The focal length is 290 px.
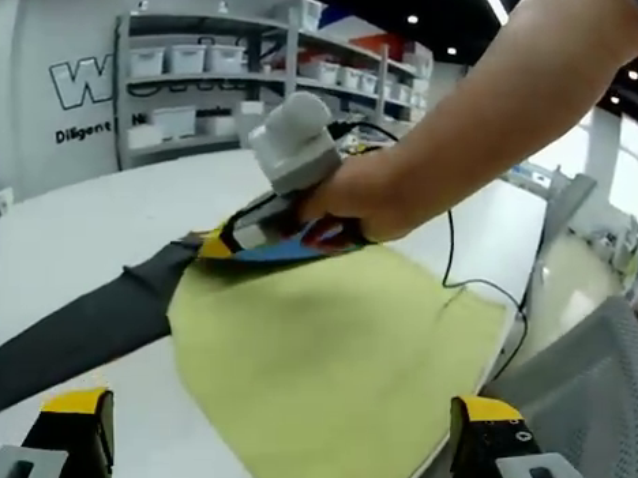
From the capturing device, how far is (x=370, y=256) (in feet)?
1.440

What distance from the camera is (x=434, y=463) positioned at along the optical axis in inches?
6.59

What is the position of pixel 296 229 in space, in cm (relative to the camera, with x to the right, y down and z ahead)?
(-2.0, -0.9, 26.5)

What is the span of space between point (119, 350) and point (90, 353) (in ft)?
0.112

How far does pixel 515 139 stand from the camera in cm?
17.3

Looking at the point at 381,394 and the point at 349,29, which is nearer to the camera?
the point at 381,394

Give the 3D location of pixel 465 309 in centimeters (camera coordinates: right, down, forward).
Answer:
(19.8, 8.8, 34.3)

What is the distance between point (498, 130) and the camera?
0.174 meters

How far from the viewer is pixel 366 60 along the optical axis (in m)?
3.462

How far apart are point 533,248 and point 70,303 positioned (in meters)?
0.931

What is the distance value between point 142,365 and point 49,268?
0.296 meters

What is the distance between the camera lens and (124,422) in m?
0.152

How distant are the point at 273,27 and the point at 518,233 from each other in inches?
105.71

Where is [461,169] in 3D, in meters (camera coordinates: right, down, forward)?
(0.109, -0.055, 0.198)

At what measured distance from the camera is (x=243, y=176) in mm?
814

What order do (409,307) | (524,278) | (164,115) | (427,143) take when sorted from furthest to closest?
1. (164,115)
2. (524,278)
3. (409,307)
4. (427,143)

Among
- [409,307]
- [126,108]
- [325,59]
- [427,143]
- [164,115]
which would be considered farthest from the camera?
[325,59]

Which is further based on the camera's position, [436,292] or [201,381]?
[436,292]

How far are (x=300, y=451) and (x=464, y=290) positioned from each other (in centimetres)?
32.3

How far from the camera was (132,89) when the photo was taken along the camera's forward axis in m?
1.951

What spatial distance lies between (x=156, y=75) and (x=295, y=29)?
1363mm

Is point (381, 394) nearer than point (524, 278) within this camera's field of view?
Yes

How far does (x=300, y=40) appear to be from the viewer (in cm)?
257.5
